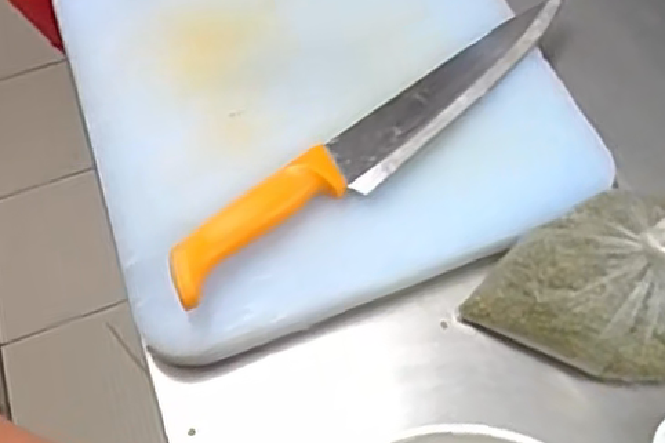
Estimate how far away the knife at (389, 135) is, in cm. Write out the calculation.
Edge pixels: (172, 274), (549, 27)
Physical size parallel to the image plane ≈ 32.0 cm
Size in pixels = √((549 − 172)² + (274 − 27)²) = 451 px
Focal length ≈ 870 px
Depth = focal length × physical size / size in pixels = 870 × 32.0 / 451 = 61.7 cm
